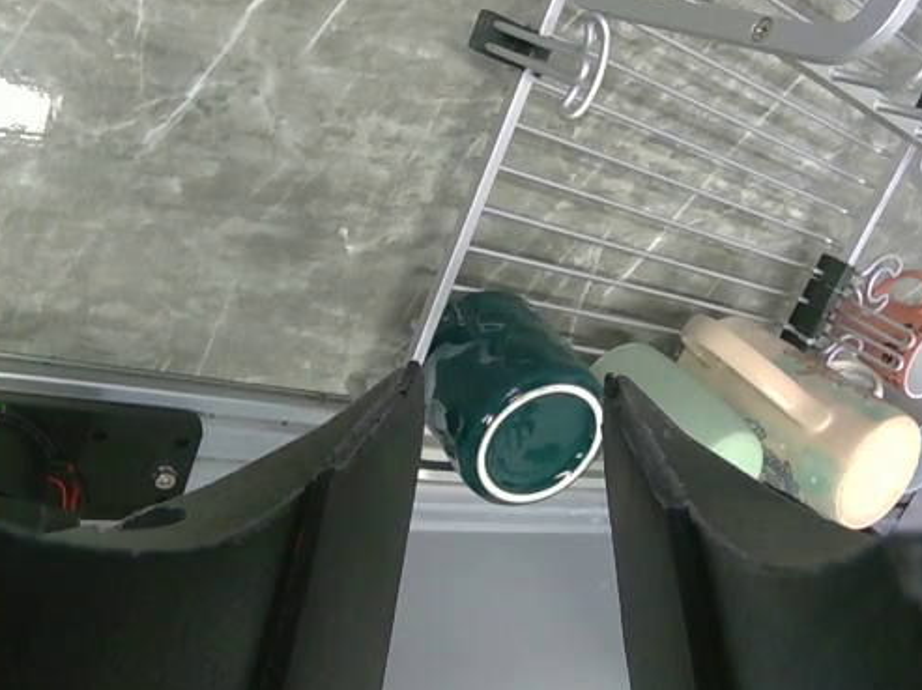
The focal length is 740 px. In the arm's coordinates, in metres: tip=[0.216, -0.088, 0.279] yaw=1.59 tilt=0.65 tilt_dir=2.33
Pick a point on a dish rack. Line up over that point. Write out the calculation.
Dish rack: pixel (765, 42)
Going straight down, the gripper lands at: (267, 119)
Gap right in the picture: about 0.118 m
Gap up in the picture: about 0.054 m
Picture right, in the arm's axes = (cos(yaw), sin(yaw)) = (cos(1.59), sin(1.59)) = (-0.019, 1.000)
Picture up, in the arm's axes = (-sin(yaw), cos(yaw)) = (-1.000, -0.019)
Move = gap right * picture right + gap up * picture up = 0.118 * (-0.019, 1.000) + 0.054 * (-1.000, -0.019) = (-0.056, 0.117) m
Target = tip + move = (0.216, -0.088) + (-0.056, 0.117) = (0.160, 0.029) m
Length of the move = sqrt((-0.056)^2 + 0.117^2) = 0.130 m
Lined up already (within 0.02 m)? 0.130 >= 0.02, so no
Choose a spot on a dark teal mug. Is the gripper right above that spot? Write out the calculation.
Dark teal mug: pixel (513, 395)
Going straight down, the gripper lands at: (267, 119)
Gap right in the picture: about 0.071 m
Gap up in the picture: about -0.109 m
Picture right, in the arm's axes = (cos(yaw), sin(yaw)) = (cos(1.59), sin(1.59)) = (-0.019, 1.000)
Picture up, in the arm's axes = (-sin(yaw), cos(yaw)) = (-1.000, -0.019)
Move = gap right * picture right + gap up * picture up = 0.071 * (-0.019, 1.000) + (-0.109) * (-1.000, -0.019) = (0.108, 0.073) m
Target = tip + move = (0.216, -0.088) + (0.108, 0.073) = (0.324, -0.015) m
Length of the move = sqrt(0.108^2 + 0.073^2) = 0.130 m
Lined up (within 0.02 m)? 0.130 >= 0.02, so no
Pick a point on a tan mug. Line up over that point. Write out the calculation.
Tan mug: pixel (840, 451)
Going straight down, the gripper lands at: (267, 119)
Gap right in the picture: about 0.248 m
Gap up in the picture: about -0.172 m
Picture right, in the arm's axes = (cos(yaw), sin(yaw)) = (cos(1.59), sin(1.59)) = (-0.019, 1.000)
Picture up, in the arm's axes = (-sin(yaw), cos(yaw)) = (-1.000, -0.019)
Move = gap right * picture right + gap up * picture up = 0.248 * (-0.019, 1.000) + (-0.172) * (-1.000, -0.019) = (0.167, 0.251) m
Target = tip + move = (0.216, -0.088) + (0.167, 0.251) = (0.383, 0.163) m
Length of the move = sqrt(0.167^2 + 0.251^2) = 0.301 m
Lined up already (within 0.02 m)? 0.301 >= 0.02, so no
